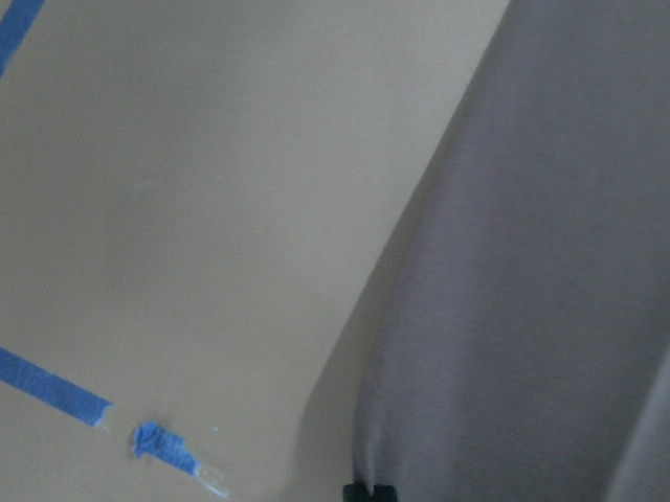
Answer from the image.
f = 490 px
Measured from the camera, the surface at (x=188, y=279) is 17 cm away.
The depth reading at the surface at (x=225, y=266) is 17 cm.
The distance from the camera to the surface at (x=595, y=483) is 17 cm.
